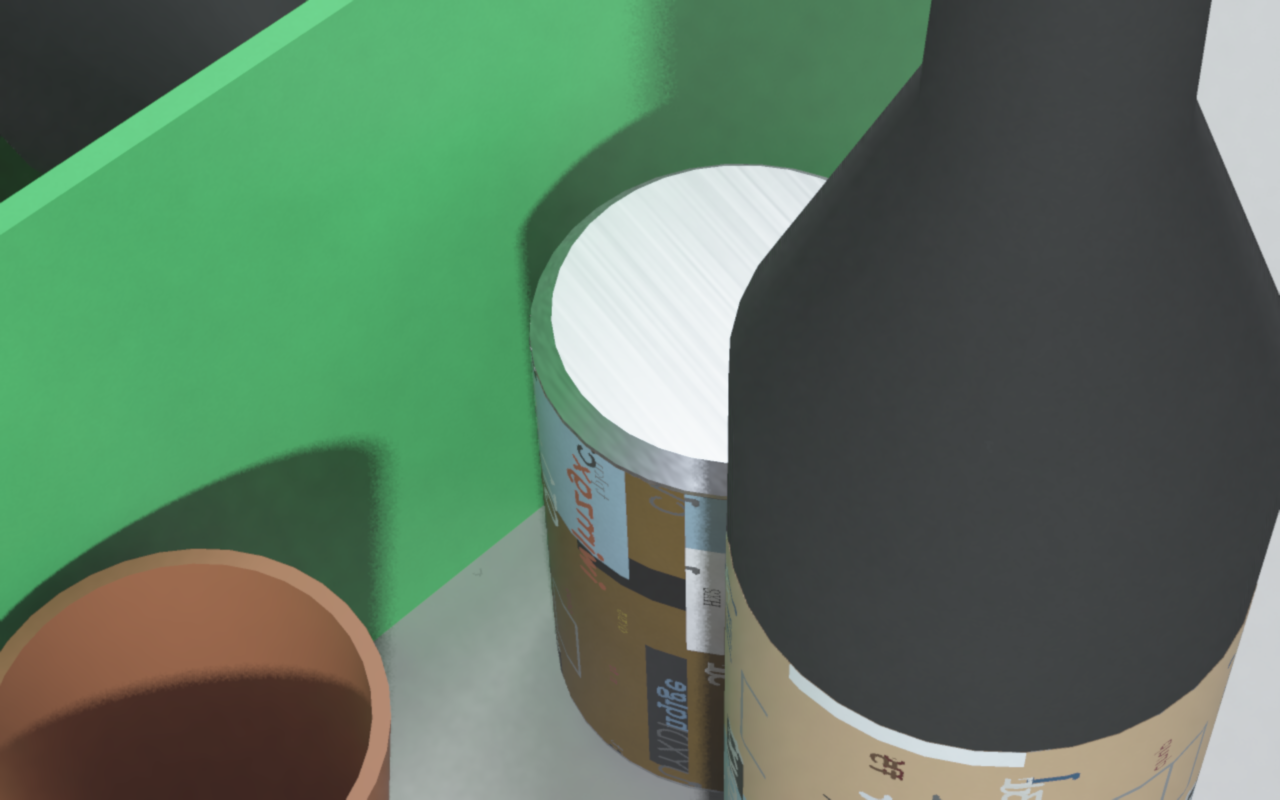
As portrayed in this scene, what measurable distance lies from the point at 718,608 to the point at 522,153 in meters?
0.090

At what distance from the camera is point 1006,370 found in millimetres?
306

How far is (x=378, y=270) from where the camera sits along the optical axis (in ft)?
1.511

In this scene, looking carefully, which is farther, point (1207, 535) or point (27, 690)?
point (27, 690)

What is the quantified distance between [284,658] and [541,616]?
98 millimetres

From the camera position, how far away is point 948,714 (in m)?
0.345

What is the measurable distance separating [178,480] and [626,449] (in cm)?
8.1

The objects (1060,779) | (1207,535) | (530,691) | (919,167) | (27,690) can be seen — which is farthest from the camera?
(530,691)

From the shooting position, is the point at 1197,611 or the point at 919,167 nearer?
the point at 919,167

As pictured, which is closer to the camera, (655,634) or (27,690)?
(27,690)

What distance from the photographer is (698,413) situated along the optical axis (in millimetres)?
435

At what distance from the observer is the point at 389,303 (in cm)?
46.9

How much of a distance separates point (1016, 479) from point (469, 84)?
0.548ft

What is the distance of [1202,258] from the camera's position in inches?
12.05

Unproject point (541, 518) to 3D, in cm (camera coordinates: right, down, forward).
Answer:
(-2.1, 2.5, 55.7)

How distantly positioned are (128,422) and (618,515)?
8.4 cm

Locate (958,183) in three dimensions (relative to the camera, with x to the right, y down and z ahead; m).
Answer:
(0.036, -0.025, 0.298)

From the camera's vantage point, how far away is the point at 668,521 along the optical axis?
1.443ft

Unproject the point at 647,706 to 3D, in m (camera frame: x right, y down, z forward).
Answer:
(0.001, 0.058, 0.493)

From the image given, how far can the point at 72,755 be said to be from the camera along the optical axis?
452mm

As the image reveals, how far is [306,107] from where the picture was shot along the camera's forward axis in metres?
0.418

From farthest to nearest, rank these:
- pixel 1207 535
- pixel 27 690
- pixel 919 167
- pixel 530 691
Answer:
pixel 530 691
pixel 27 690
pixel 1207 535
pixel 919 167

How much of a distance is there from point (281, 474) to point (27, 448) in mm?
68
